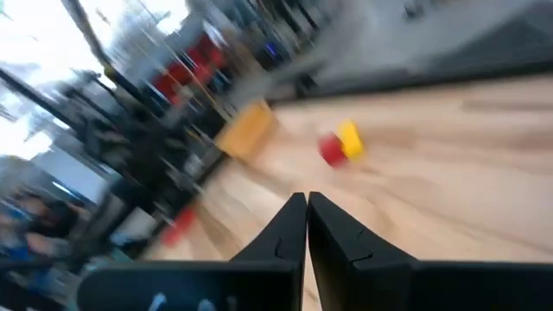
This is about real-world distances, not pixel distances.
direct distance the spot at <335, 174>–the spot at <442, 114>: 0.15 m
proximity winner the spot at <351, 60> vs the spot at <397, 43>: the spot at <397, 43>
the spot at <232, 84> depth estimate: 5.15 m
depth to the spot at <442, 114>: 0.32 m
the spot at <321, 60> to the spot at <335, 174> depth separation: 3.32 m
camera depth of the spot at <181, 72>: 4.76 m
